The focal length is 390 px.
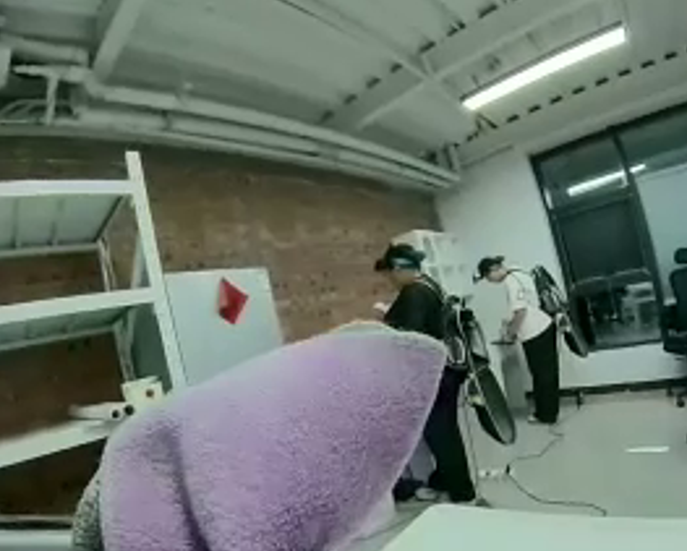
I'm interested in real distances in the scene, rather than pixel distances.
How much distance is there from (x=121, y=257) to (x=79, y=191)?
2.575ft

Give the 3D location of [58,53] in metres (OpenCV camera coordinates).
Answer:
(-1.255, -1.125, 1.501)

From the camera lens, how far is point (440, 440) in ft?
7.00

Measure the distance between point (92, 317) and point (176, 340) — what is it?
44.8cm

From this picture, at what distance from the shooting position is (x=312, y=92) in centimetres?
306.2

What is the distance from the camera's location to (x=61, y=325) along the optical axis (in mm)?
1404

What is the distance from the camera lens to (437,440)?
2.13 m

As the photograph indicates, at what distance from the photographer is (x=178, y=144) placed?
2.45 metres

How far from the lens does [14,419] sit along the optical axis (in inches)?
50.74

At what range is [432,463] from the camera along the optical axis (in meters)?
2.48

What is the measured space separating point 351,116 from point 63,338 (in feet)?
8.89

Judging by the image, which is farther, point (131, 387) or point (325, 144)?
point (325, 144)

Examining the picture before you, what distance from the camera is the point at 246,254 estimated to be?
261.3 cm

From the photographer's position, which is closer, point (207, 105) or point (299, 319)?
point (207, 105)

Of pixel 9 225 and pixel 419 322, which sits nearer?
pixel 9 225

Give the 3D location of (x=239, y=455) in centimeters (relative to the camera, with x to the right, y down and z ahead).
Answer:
(-2.7, 4.8, 9.6)

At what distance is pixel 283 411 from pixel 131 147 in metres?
2.59
